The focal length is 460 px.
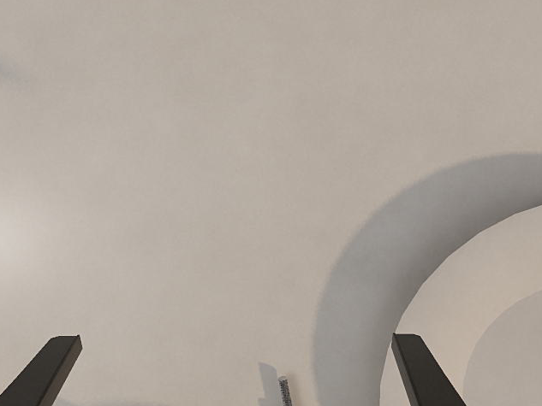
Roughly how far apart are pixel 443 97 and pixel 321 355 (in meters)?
0.12

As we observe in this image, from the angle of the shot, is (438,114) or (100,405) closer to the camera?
(438,114)

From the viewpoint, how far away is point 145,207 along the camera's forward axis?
0.21m

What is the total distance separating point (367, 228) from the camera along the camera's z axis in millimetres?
200

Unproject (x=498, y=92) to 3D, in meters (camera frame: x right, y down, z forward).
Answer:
(0.095, -0.046, 0.191)

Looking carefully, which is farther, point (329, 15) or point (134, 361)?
point (134, 361)

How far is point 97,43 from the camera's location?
0.20 m

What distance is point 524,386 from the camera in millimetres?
198

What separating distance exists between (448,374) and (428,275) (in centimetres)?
4.3

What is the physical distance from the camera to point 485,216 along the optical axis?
19.6 cm

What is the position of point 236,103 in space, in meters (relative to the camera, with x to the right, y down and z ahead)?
(-0.015, -0.043, 0.199)

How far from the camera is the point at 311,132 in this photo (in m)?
0.20

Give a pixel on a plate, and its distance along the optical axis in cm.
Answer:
(509, 327), 19.6 cm

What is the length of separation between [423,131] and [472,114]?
2.1 cm

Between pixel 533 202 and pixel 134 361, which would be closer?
pixel 533 202

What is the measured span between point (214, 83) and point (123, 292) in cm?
10.3

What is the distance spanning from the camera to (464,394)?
200 mm

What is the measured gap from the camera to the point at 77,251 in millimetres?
211
